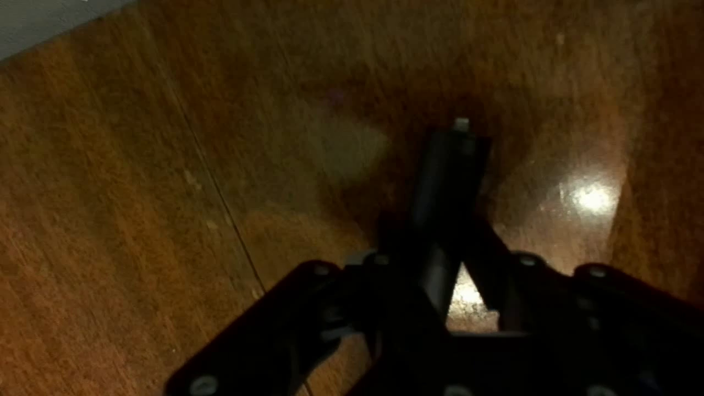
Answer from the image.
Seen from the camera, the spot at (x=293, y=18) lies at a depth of 6.1 inches.
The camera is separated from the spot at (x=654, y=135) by 6.2 inches.
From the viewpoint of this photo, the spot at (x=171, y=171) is 6.8 inches away.
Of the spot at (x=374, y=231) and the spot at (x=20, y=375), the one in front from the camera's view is the spot at (x=374, y=231).
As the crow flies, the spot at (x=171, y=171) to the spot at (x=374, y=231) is 3.6 inches.
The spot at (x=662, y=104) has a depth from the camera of 6.1 inches.
